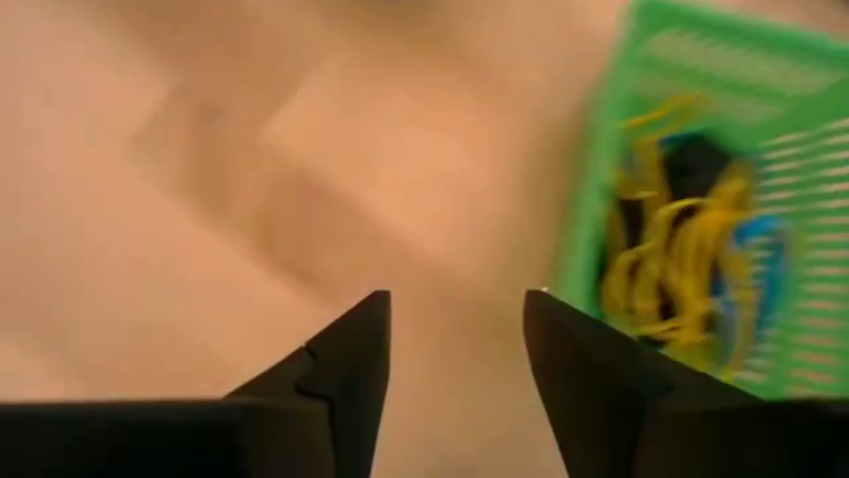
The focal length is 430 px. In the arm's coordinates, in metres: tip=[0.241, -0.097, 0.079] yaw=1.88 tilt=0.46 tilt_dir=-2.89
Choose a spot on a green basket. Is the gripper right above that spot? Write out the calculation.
Green basket: at (767, 72)
Where the gripper would land: (440, 298)
Error right in the picture ≈ 0.134 m
Error up in the picture ≈ 0.094 m
Picture right, in the arm's axes = (cos(yaw), sin(yaw)) = (cos(1.88), sin(1.88)) = (-0.304, 0.953)
Picture up, in the arm's axes = (-sin(yaw), cos(yaw)) = (-0.953, -0.304)
Move = error right × picture right + error up × picture up = 0.134 × (-0.304, 0.953) + 0.094 × (-0.953, -0.304) = (-0.130, 0.099) m
Goal = tip + move = (0.241, -0.097) + (-0.130, 0.099) = (0.111, 0.002) m
Length of the move = √((-0.130)² + 0.099²) = 0.163 m
Lined up (within 0.02 m)? 0.163 ≥ 0.02, so no
